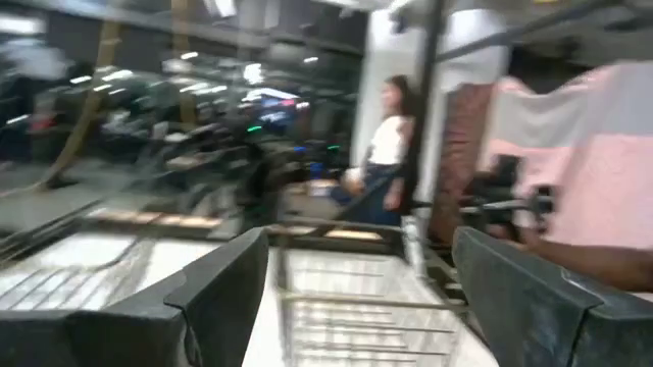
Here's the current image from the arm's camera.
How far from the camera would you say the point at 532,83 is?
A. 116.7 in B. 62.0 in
A.
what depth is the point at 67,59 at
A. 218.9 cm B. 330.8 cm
B.
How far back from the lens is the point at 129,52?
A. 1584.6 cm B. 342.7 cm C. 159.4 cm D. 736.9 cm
B.
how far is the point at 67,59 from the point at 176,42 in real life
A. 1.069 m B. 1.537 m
A.
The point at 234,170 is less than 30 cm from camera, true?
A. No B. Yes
A.
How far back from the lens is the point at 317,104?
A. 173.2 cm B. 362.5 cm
B.
